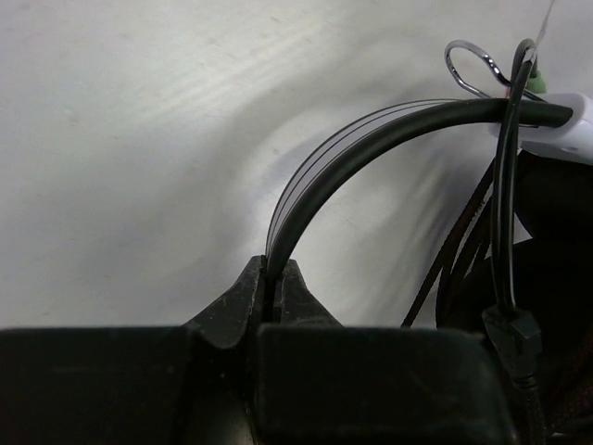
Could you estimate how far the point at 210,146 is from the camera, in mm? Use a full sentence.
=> The point at 210,146 appears at a camera distance of 169 millimeters.
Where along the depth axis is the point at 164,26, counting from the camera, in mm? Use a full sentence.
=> The distance from the camera to the point at 164,26 is 153 millimeters.
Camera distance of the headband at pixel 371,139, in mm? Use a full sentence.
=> The headband at pixel 371,139 is at a depth of 105 millimeters.
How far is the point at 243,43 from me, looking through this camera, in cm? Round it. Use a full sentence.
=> In this image, the depth of the point at 243,43 is roughly 16 centimeters.
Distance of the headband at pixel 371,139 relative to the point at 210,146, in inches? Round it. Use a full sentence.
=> The actual distance between the point at 210,146 and the headband at pixel 371,139 is close to 3 inches.
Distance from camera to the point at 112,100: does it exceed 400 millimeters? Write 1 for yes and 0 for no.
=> 0
